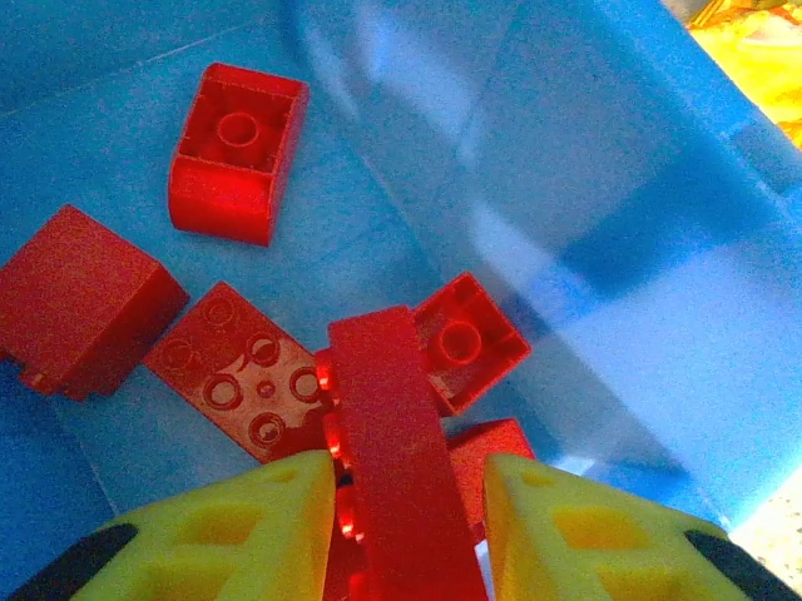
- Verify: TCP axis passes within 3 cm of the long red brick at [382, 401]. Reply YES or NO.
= YES
